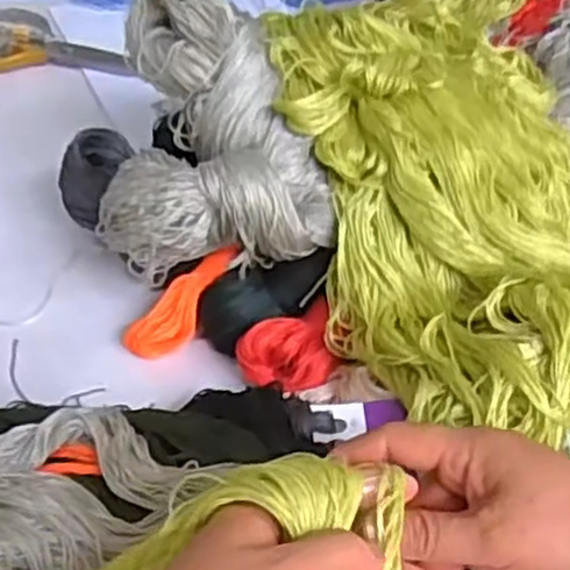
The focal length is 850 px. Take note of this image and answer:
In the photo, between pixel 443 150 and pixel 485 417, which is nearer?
pixel 485 417

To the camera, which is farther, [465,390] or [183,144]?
[183,144]

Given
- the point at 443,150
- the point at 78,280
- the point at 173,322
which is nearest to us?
the point at 443,150

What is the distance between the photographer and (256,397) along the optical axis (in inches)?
18.13

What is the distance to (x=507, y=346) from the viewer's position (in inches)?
16.90

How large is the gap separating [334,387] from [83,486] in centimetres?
15.7

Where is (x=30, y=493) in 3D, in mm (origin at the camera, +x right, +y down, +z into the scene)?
(-120, 99, 398)

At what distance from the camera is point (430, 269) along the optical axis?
1.634ft

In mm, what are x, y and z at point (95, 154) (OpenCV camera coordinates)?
(-126, -86, 595)

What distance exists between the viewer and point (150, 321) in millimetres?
556

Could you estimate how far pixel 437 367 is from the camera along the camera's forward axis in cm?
44.5

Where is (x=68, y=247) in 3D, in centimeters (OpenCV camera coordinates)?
(-15.8, -2.6, 64.0)

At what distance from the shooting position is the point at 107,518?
400 millimetres

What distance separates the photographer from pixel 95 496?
16.09 inches

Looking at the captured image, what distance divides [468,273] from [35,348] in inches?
11.43

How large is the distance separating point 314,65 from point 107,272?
20.6 centimetres

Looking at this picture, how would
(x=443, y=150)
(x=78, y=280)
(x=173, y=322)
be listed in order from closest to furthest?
(x=443, y=150) → (x=173, y=322) → (x=78, y=280)

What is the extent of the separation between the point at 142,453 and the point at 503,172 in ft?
0.843

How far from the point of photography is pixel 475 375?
43.9 cm

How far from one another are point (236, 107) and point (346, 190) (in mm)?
88

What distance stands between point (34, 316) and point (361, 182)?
246mm

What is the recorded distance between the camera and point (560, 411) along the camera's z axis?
1.348 ft

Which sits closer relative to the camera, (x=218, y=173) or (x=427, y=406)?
(x=427, y=406)
